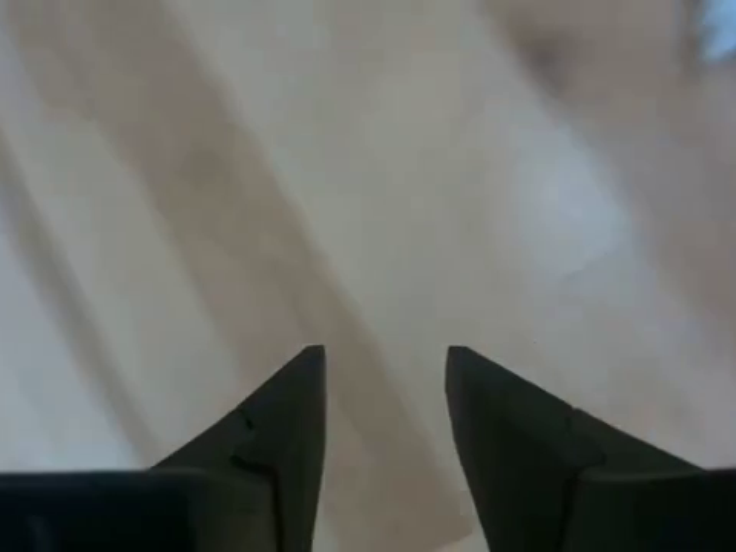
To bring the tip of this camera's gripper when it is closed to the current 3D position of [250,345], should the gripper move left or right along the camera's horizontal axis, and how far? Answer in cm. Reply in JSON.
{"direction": "left", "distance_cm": 4.6}

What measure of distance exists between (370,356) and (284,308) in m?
0.034

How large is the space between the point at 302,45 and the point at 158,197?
76 millimetres

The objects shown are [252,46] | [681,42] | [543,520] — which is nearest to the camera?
[543,520]

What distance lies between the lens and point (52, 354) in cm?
18.9

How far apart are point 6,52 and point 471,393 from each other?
9.03 inches

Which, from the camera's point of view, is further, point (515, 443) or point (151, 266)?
point (151, 266)

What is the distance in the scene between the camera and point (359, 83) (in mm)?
171

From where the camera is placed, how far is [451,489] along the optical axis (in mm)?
162

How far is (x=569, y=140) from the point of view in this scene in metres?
0.159

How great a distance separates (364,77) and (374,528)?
0.152m

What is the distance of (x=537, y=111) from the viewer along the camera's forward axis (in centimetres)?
16.1

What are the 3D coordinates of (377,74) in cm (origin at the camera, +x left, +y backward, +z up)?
(-0.3, -17.0, 6.9)

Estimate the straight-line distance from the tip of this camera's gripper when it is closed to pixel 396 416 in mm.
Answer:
63

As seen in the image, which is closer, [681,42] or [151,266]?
[681,42]

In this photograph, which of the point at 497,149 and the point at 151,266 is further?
the point at 151,266

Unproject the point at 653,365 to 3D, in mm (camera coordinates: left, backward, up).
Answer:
(-85, -153, -27)

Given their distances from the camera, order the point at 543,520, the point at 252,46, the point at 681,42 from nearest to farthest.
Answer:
1. the point at 543,520
2. the point at 681,42
3. the point at 252,46

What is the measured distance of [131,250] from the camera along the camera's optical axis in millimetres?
184

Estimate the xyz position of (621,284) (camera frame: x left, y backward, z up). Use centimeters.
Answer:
(-7.7, -15.5, -0.3)

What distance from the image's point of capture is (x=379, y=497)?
0.545 feet

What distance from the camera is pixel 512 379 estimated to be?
0.088 metres

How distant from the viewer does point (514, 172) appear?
162 mm

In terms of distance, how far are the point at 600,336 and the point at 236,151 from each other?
5.36 inches

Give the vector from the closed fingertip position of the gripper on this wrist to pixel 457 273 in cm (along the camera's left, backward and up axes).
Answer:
(-2.5, -5.4, 2.0)

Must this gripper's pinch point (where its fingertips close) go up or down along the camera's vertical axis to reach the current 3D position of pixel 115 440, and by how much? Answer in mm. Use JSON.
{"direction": "down", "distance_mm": 44}

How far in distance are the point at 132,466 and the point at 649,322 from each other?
0.185 metres
